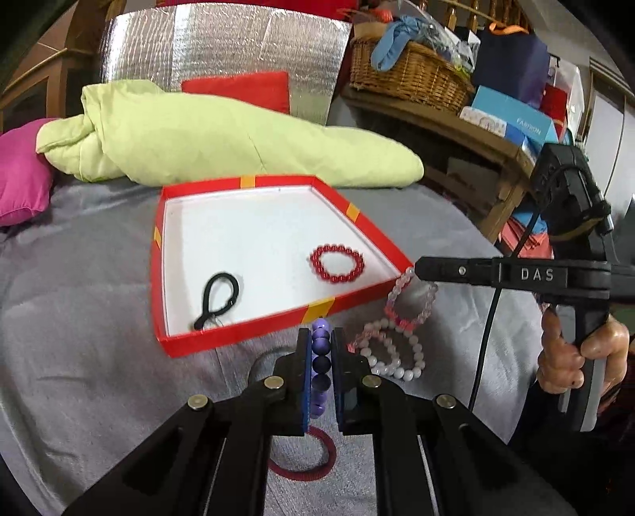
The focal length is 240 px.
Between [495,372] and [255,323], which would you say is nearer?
[255,323]

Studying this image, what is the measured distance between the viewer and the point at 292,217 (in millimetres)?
342

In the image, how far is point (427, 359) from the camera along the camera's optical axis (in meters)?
0.212

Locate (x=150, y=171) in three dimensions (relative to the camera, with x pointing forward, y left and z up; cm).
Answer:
(30.6, 27.4, 16.5)

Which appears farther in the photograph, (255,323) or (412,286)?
(412,286)

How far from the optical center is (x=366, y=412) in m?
0.069

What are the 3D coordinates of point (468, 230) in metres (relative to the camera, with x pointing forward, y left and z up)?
(0.493, -0.359, 0.099)

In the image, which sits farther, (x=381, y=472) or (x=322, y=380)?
(x=322, y=380)

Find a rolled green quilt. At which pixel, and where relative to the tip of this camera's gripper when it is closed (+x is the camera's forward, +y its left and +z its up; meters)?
(222,139), offset (0.206, 0.155, 0.254)

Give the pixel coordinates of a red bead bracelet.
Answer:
(337, 263)

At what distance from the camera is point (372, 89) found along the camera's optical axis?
63.9cm

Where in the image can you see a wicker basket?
(408, 75)

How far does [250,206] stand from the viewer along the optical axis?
34.5 centimetres

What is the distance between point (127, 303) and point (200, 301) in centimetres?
8.4

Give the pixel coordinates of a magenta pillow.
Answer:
(20, 178)

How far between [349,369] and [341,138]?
19.14 inches

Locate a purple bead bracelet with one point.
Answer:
(320, 357)

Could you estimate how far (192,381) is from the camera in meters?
0.156

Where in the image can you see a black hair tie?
[218, 296]

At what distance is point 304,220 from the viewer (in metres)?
0.340

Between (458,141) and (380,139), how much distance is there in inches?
9.60

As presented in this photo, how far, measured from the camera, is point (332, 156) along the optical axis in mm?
433

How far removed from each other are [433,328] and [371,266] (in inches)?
4.13
